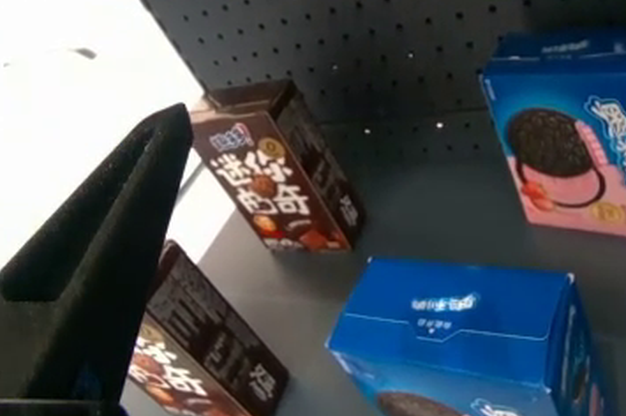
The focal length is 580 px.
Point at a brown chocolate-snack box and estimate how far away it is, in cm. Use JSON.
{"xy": [267, 156], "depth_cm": 43.9}
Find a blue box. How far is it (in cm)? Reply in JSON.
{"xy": [462, 344], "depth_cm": 22.1}
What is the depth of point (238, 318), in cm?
37.5
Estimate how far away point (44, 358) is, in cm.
7.0
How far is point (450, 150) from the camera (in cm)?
51.2
